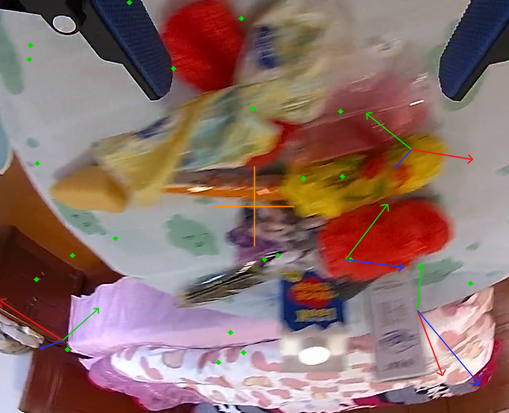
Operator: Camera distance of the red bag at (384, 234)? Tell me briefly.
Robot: It's about 0.189 m away.
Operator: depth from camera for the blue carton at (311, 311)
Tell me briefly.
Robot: I'd say 0.353 m.
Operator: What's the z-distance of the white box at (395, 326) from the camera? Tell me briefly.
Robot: 0.319 m or so.
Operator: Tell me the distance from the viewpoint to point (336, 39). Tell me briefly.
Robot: Estimated at 0.149 m.
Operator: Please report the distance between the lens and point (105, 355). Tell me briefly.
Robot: It's roughly 1.551 m from the lens.
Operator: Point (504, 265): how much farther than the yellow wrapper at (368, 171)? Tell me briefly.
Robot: Approximately 0.147 m.
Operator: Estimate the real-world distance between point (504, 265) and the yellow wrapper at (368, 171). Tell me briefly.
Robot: ~0.295 m
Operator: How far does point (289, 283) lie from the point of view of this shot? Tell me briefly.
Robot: Approximately 0.376 m.
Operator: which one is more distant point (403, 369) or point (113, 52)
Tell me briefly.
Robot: I'd go with point (403, 369).
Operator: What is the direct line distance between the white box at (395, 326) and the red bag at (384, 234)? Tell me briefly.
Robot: Somewhere around 0.182 m.
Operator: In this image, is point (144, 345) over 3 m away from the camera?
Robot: No.
